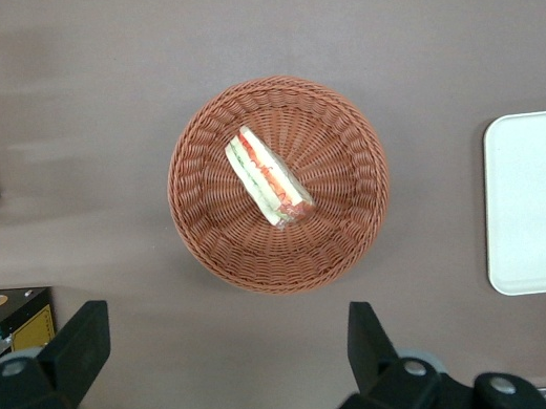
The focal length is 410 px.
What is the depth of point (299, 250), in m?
0.593
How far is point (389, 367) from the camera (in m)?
0.108
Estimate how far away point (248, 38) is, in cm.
57.0
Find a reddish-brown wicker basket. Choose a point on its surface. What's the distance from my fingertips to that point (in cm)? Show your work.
Where the fingertips would meet: pixel (232, 307), depth ≈ 16.3 cm
Reddish-brown wicker basket: pixel (318, 132), depth ≈ 57.0 cm
Ahead = object depth - fingertip depth = 57.0 - 16.3 = 40.7 cm
Right of the fingertips ≈ 9.1 cm
Down from the fingertips ≈ -11.5 cm
Straight-line distance = sqrt(ahead^2 + right^2 + down^2) = sqrt(40.7^2 + 9.1^2 + (-11.5)^2) = 43.3 cm
